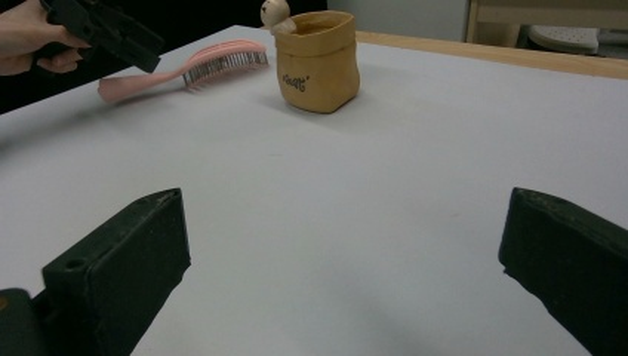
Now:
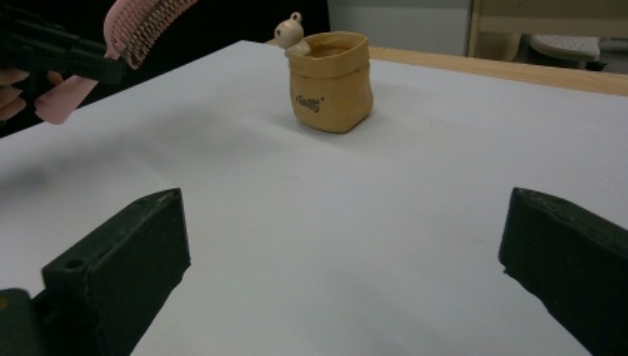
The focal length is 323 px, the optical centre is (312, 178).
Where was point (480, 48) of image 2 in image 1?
[478, 38]
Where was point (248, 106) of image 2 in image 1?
[236, 87]
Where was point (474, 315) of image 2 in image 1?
[445, 285]
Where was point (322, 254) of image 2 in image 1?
[300, 228]
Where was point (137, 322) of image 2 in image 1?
on the gripper
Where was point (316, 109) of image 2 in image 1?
[302, 88]
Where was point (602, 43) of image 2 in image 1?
[600, 36]
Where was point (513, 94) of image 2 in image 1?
[500, 76]
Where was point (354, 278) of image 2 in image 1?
[330, 250]
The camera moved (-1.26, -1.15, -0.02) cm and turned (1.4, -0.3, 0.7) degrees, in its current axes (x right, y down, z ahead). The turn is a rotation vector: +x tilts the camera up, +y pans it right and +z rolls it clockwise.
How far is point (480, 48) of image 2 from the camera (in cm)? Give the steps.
Match in image 1: (478, 38)
Lens distortion: small
Corrected for the turn = (478, 38) rotated by (-1.4, 0.3, -0.7) degrees = (477, 45)
Parallax in x = 477 - 480 = -3 px, too small to triangulate
Estimated depth ~ 135.6 cm
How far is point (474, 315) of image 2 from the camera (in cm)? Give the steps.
Match in image 1: (445, 285)
Lens distortion: small
Corrected for the turn = (445, 285) rotated by (-1.4, 0.3, -0.7) degrees = (449, 292)
Parallax in x = 449 - 474 = -25 px
Pixels from centre = 449 - 312 = 137 px
Depth = (focal length * move right - pixels from centre * move ahead) / parallax = (323 * (-1.26) - 137 * (-0.02)) / (-25) = (-406.98 - (-2.74)) / (-25) = -404.24 / (-25) = 16.2 cm
